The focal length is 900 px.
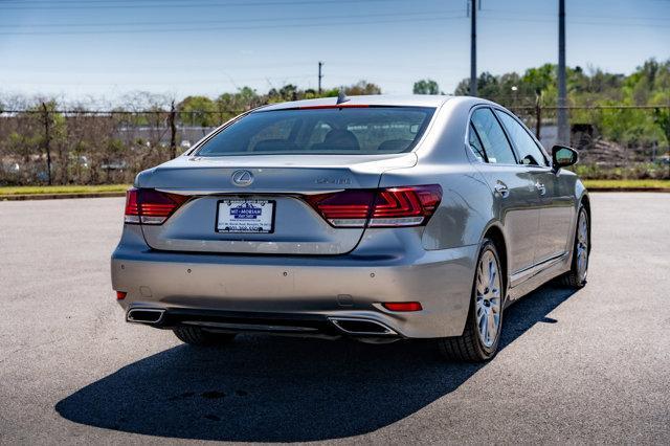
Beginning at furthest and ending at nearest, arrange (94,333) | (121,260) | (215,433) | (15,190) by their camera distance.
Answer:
1. (15,190)
2. (94,333)
3. (121,260)
4. (215,433)

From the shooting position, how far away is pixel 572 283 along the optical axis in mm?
8492

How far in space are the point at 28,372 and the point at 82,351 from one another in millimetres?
570

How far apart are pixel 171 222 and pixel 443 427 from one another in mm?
1883

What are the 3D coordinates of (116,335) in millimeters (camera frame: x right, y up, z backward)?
(-1592, -821, -6598)

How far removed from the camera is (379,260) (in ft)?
15.3

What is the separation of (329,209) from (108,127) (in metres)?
23.9

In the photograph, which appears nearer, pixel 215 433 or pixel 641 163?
pixel 215 433

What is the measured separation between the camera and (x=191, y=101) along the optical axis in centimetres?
2845

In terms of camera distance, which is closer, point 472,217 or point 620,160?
point 472,217

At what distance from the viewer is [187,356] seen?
236 inches

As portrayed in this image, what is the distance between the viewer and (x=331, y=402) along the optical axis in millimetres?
4828

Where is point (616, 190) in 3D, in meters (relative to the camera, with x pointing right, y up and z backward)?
(7.51, 0.88, -24.16)

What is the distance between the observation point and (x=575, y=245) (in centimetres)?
835

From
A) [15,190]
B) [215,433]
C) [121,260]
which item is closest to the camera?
[215,433]

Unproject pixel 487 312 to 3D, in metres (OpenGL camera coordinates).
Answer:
(0.96, -0.57, -5.72)

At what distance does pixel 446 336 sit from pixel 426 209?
786 mm

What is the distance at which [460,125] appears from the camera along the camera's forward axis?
5797 mm

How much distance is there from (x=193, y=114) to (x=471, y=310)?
2336 cm

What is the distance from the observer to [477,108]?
6.39 m

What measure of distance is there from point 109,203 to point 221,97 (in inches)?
391

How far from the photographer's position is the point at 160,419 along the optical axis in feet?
15.0

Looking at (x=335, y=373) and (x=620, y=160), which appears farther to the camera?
(x=620, y=160)
